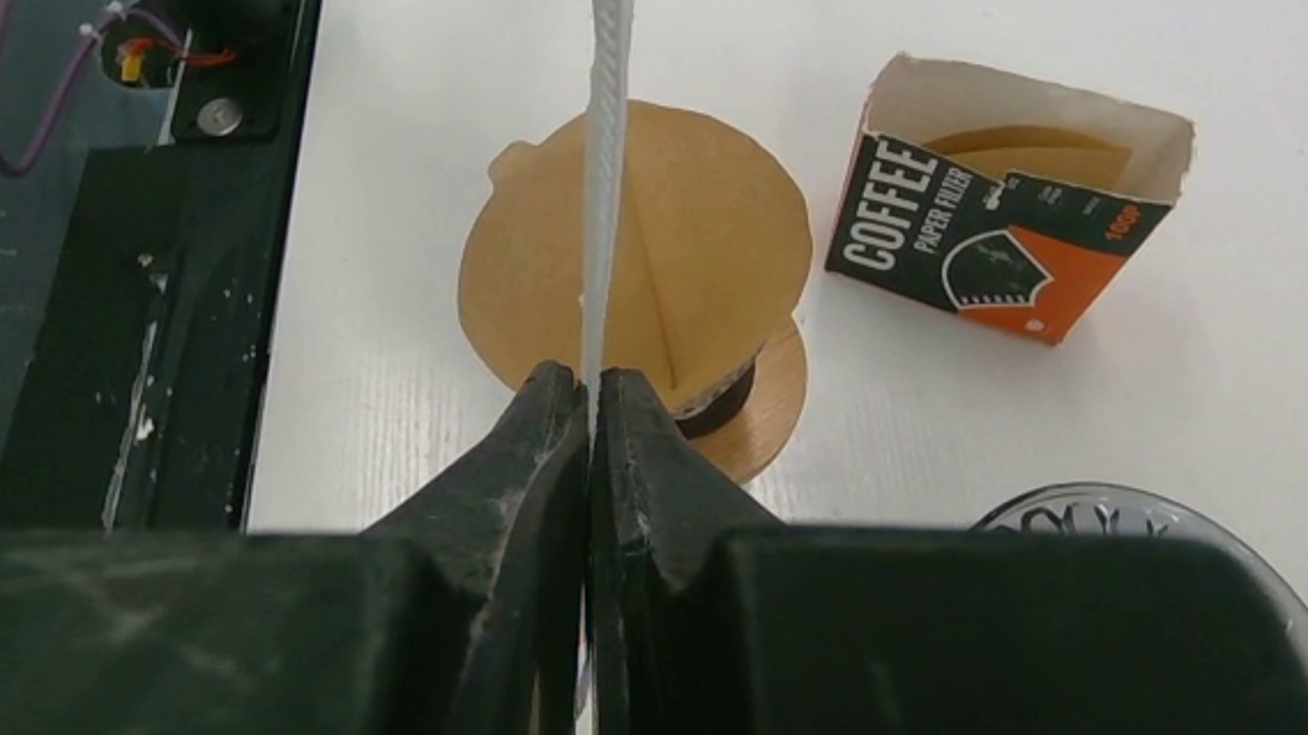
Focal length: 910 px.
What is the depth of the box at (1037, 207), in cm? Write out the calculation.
Actual size ~ 13.1 cm
Edge pixels: (854, 157), (1144, 237)
Apparent size = sqrt((1144 - 854)**2 + (237 - 157)**2) = 301 px
Depth = focal length * actual size / apparent size = 910 * 13.1 / 301 = 39.6 cm
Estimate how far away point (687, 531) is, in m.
0.08
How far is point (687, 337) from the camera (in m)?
0.33
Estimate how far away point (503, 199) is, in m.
0.29
